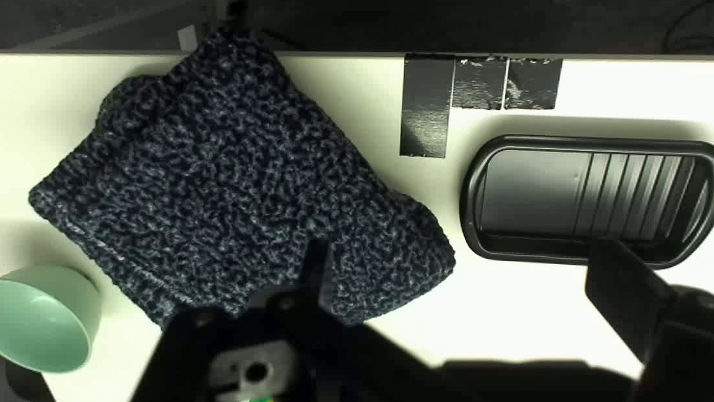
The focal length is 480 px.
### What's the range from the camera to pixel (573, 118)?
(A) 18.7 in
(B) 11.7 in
(A) 18.7 in

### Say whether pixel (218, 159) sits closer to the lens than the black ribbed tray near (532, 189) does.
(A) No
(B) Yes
(B) Yes

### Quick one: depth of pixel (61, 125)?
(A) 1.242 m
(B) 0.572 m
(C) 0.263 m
(B) 0.572 m

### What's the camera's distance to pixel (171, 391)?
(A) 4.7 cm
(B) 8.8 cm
(B) 8.8 cm

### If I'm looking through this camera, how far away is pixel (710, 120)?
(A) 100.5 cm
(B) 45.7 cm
(B) 45.7 cm

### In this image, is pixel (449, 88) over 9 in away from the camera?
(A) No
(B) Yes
(B) Yes

